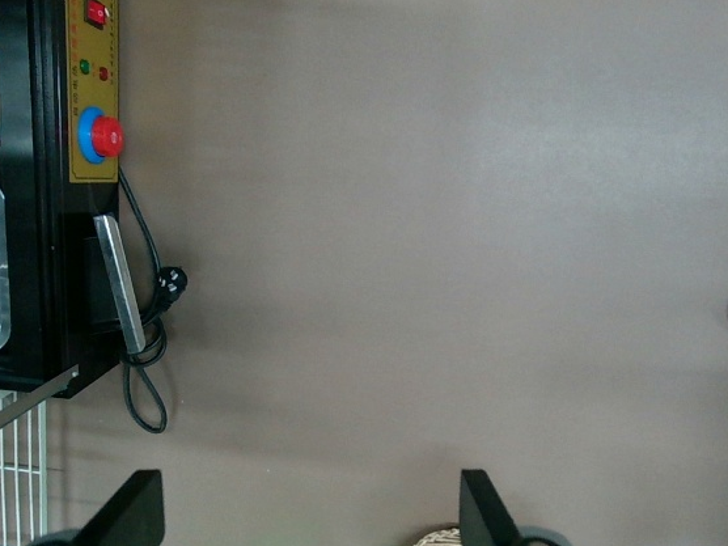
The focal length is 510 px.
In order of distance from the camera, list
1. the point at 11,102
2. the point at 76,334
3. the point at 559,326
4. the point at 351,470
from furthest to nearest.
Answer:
the point at 351,470
the point at 559,326
the point at 76,334
the point at 11,102

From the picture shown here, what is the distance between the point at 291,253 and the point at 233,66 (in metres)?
0.22

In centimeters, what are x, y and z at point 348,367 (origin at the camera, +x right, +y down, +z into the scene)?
(-1.9, 11.8, 63.1)

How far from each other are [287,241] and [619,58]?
41.6cm

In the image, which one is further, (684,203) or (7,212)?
(684,203)

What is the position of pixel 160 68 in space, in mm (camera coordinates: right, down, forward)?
(-227, -227, 573)

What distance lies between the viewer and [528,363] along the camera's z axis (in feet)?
2.03

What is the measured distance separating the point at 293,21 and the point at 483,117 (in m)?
0.23

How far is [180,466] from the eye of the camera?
0.67 meters

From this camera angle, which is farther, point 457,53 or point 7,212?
point 457,53

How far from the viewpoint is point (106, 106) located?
1.790ft

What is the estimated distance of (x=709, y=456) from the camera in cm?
63.5

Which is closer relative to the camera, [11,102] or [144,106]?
[11,102]

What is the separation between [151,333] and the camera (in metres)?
0.62

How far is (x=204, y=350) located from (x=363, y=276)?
0.22m

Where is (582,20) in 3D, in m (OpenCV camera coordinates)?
(0.231, -0.267, 0.546)

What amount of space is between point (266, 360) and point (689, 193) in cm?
53.4

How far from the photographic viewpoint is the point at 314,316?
0.62 metres

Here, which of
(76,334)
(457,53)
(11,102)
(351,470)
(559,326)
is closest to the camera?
(11,102)

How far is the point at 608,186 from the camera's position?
22.68 inches

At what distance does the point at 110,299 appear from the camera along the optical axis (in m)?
0.54

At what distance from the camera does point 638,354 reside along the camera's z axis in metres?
0.61

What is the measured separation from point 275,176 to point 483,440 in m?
0.42
